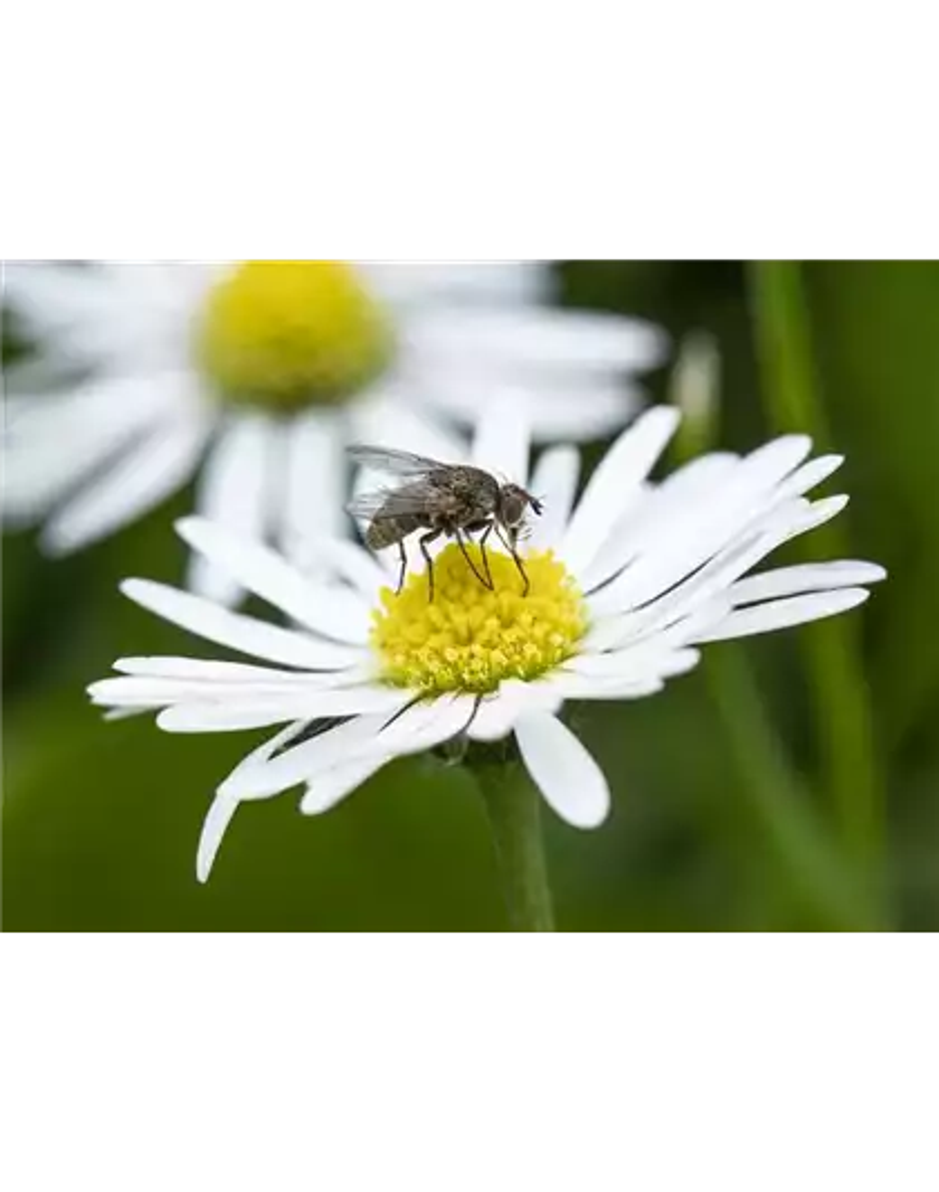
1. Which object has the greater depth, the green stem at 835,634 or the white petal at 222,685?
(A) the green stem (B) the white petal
A
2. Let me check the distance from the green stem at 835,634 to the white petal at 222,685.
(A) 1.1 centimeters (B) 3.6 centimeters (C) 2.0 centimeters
B
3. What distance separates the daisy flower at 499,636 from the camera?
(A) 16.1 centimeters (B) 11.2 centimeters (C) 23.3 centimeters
B
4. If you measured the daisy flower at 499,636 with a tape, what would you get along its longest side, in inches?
0.9 inches.
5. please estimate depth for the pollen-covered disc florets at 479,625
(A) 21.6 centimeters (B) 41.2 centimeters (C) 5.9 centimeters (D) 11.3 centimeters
D
